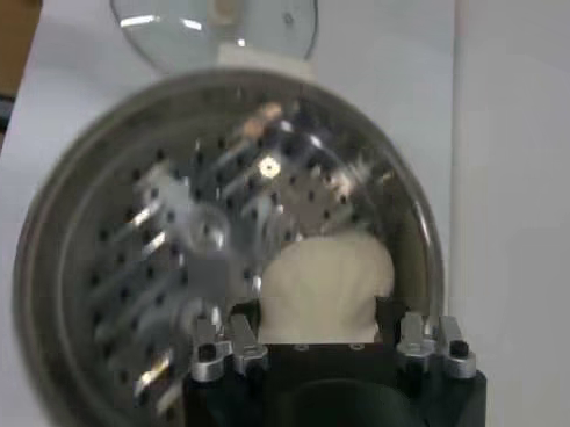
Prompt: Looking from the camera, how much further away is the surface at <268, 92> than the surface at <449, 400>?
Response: 0.172 metres

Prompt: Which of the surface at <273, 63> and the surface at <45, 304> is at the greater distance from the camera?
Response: the surface at <273, 63>

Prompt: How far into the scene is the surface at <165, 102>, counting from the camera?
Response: 0.283 metres

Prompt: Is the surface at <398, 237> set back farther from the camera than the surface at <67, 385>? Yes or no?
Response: yes

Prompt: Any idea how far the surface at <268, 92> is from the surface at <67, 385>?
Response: 0.253 metres

